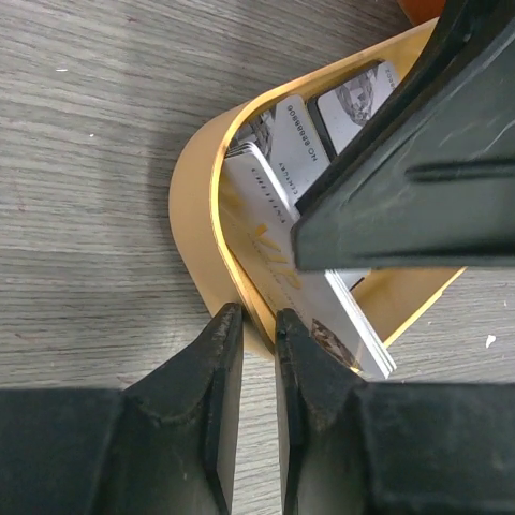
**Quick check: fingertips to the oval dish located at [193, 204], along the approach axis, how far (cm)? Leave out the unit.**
2

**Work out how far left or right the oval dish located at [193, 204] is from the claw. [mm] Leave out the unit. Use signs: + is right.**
-18

